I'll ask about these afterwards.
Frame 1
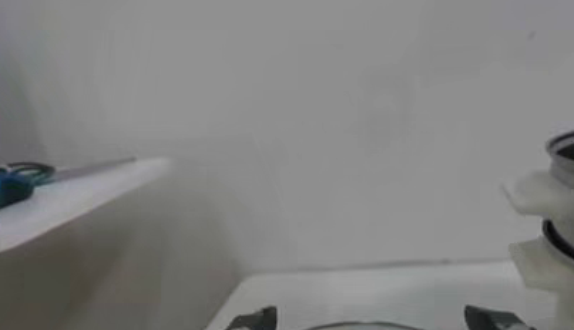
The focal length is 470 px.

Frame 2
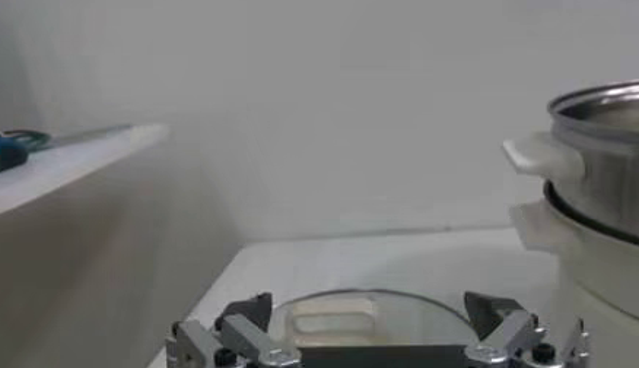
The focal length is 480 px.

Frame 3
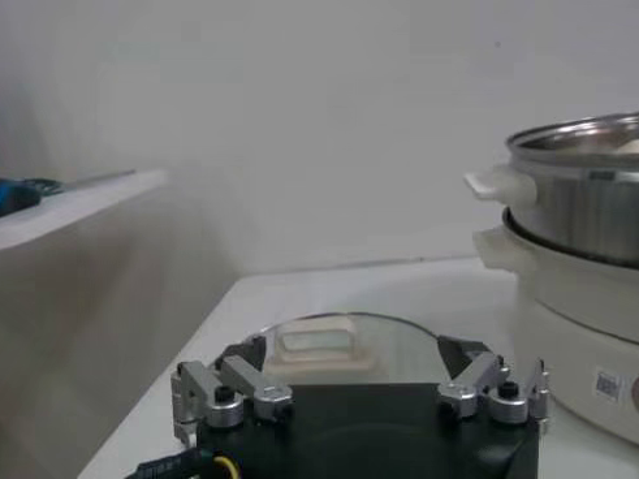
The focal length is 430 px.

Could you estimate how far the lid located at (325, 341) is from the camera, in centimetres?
About 43.0 cm

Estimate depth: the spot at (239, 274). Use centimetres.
About 78.1 cm

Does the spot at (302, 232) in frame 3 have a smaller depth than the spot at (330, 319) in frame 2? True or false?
False

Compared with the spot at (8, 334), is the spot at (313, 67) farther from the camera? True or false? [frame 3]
False

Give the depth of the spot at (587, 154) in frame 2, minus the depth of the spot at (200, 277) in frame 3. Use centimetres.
-48.0 cm

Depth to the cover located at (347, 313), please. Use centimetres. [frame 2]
About 41.8 cm

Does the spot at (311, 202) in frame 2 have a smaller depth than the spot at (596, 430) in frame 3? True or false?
False

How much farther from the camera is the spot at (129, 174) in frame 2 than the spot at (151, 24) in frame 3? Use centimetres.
11.6 cm

